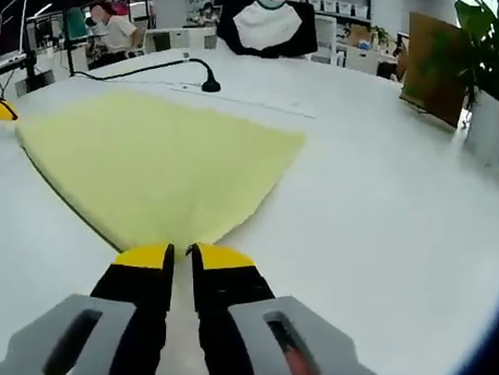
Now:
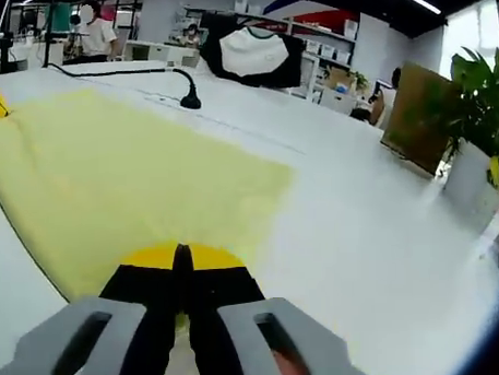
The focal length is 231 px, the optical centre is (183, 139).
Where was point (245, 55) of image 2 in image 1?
[260, 28]
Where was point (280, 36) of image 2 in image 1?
[290, 4]
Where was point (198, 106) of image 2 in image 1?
[217, 89]
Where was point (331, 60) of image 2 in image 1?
[350, 17]
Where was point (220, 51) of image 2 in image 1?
[235, 29]
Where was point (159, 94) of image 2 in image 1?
[182, 83]
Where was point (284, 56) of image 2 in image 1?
[298, 23]
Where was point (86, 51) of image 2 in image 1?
[109, 49]
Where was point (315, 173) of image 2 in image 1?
[327, 137]
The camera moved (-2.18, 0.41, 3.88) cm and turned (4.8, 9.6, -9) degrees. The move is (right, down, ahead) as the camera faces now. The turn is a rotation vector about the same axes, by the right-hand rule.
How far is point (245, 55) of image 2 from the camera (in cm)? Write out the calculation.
In image 1: (260, 28)
Lens distortion: too large to triangulate
Estimated depth: about 93.5 cm
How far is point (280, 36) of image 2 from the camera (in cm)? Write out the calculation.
In image 1: (290, 4)
Lens distortion: too large to triangulate
Estimated depth: about 89.3 cm
